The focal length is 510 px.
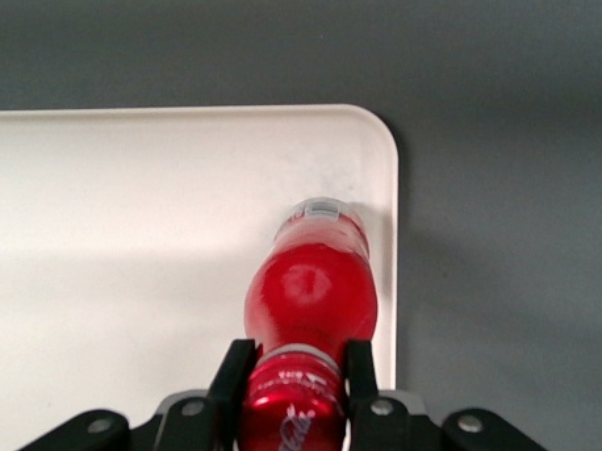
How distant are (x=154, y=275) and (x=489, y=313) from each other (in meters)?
0.209

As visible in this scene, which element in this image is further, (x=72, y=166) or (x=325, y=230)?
(x=72, y=166)

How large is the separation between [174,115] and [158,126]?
0.013 metres

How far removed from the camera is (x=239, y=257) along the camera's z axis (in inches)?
12.60

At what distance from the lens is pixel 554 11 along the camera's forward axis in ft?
0.914

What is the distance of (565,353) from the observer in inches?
11.59

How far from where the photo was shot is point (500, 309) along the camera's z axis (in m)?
0.298

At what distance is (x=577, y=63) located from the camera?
0.279 m

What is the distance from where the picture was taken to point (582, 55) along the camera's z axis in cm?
27.8

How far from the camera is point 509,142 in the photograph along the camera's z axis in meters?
0.290

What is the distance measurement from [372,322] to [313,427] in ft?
0.202

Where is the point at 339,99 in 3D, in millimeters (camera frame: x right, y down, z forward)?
(24, -77, 303)

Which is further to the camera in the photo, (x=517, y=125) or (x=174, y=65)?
(x=174, y=65)

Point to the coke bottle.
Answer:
(308,297)

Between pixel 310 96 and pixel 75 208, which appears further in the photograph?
pixel 75 208

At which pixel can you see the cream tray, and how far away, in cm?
(58,247), 34.2 cm

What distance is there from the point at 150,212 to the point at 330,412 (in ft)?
0.797

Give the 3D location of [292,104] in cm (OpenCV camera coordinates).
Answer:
(-0.5, -7.5, 30.9)

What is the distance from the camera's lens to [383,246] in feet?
0.991
